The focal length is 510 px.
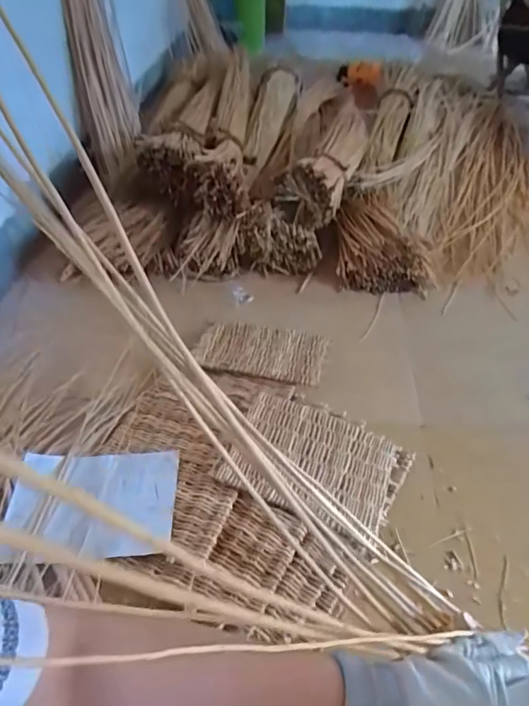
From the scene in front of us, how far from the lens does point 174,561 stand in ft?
2.881

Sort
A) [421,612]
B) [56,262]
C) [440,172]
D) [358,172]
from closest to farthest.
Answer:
[421,612] < [56,262] < [358,172] < [440,172]

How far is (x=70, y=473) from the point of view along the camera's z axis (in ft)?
3.364

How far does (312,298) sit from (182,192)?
1.750 ft

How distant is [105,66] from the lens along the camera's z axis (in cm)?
159.4

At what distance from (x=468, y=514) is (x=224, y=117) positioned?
206.9cm

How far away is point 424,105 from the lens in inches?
98.96

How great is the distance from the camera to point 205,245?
1490mm

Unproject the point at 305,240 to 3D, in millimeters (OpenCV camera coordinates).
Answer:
(127, -345, 1562)

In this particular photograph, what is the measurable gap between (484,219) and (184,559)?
5.287ft

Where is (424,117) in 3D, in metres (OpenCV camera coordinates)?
(0.765, -1.124, 2.425)

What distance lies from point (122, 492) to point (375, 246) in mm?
981

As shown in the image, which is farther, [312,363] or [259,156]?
[259,156]

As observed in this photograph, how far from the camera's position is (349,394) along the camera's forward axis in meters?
1.216

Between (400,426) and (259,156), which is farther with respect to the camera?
(259,156)

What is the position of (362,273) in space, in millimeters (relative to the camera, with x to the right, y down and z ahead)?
(299, -243, 1548)

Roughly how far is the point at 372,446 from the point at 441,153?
1.674 metres

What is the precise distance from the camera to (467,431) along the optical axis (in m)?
1.180

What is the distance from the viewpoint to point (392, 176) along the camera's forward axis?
1.864 meters

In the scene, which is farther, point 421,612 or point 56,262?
point 56,262

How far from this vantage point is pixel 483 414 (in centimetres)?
121.8

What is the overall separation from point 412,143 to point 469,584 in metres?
1.888

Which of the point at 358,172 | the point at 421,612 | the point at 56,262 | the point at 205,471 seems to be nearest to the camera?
the point at 421,612
